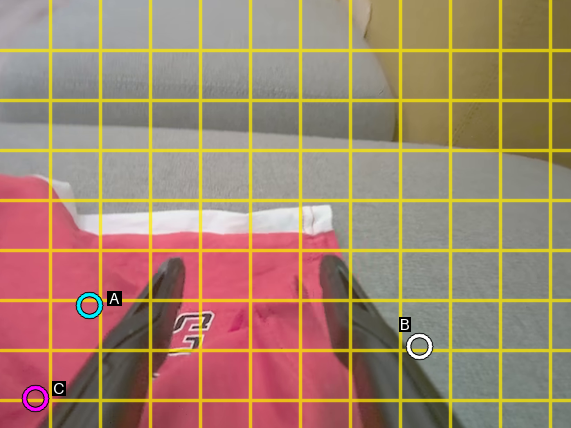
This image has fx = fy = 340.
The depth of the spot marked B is 16 centimetres.
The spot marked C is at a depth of 10 centimetres.
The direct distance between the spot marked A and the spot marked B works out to 15 centimetres.
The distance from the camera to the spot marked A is 12 centimetres.
